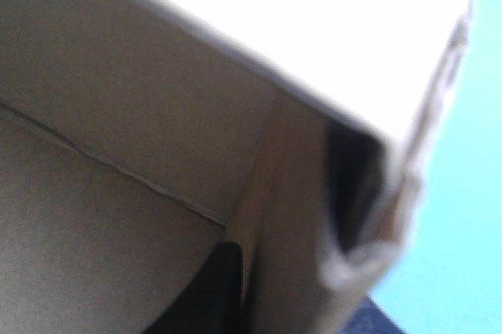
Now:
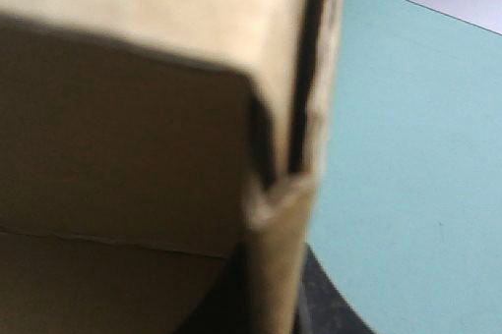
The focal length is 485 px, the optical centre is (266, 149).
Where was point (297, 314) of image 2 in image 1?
on the gripper
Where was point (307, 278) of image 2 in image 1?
on the gripper
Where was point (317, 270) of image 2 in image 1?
on the gripper
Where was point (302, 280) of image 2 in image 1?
on the gripper
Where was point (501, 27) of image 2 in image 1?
out of view
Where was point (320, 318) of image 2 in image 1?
on the gripper
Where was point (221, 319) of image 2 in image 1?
on the gripper
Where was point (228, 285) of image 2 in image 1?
on the gripper
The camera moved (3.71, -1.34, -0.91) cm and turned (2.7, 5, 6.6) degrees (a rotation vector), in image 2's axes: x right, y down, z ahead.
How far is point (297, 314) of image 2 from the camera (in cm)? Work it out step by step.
In image 1: it moves with the camera, so can't triangulate
Depth ≈ 8.5 cm
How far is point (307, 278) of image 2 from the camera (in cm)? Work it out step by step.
In image 1: it moves with the camera, so can't triangulate
Depth ≈ 9.7 cm
